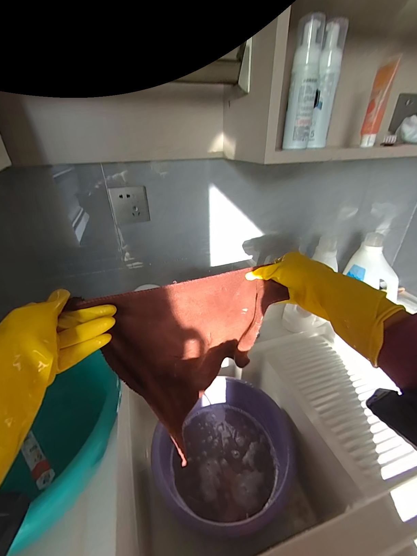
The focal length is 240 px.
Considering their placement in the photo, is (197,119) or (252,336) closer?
(252,336)

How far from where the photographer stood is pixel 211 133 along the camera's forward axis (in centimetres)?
60.5

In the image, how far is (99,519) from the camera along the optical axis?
1.301 feet

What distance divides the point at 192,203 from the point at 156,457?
2.057ft

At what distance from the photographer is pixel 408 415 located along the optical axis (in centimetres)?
23.7

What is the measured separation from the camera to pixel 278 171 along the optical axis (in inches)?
25.99

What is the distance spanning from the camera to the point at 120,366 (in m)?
0.360

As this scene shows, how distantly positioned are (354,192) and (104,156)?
0.776 m

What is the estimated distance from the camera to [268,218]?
0.759 meters

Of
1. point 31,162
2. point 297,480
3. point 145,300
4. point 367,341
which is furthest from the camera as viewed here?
point 297,480

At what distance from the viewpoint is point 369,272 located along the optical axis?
771 mm

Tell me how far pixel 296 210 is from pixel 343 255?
9.72 inches

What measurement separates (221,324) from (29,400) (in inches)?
12.86

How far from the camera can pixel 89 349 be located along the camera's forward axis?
11.43 inches

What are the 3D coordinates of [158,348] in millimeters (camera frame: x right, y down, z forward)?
(-89, 126, 415)

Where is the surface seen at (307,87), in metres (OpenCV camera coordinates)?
(0.174, -0.334, 0.421)

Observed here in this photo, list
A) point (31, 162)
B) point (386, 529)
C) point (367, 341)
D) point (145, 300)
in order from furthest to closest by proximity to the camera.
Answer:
point (31, 162) → point (386, 529) → point (145, 300) → point (367, 341)

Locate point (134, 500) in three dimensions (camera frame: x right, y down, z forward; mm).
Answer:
(-157, 471, 490)

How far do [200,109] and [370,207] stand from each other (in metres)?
0.648

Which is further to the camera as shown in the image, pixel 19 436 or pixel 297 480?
pixel 297 480

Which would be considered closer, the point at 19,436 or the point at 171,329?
the point at 19,436

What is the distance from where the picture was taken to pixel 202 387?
54.0 cm

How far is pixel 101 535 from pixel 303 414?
459 millimetres
